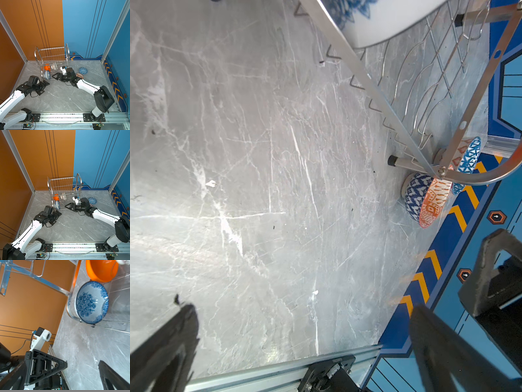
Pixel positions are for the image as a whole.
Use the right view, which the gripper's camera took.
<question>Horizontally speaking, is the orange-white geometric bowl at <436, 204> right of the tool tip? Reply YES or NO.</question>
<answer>YES</answer>
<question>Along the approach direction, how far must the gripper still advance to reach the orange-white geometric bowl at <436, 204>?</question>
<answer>The axial distance from the jaws to the orange-white geometric bowl at <436, 204> is 32.2 centimetres.</answer>
